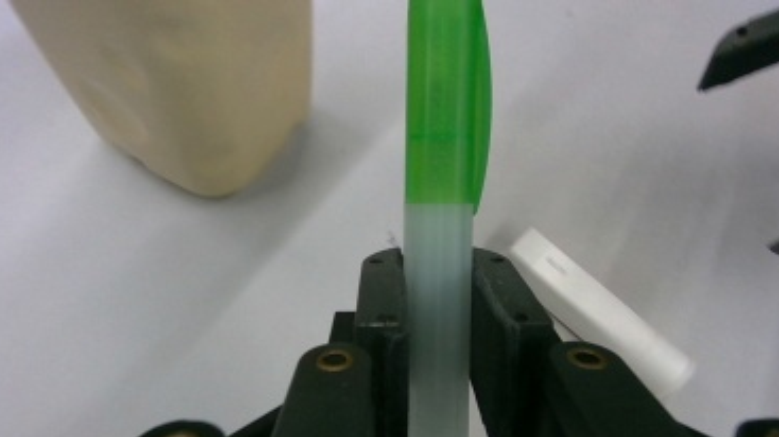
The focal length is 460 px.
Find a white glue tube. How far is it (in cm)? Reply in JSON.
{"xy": [586, 308], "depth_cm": 19.9}
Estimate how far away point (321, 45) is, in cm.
27.5
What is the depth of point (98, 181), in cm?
21.4
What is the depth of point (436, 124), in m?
0.087
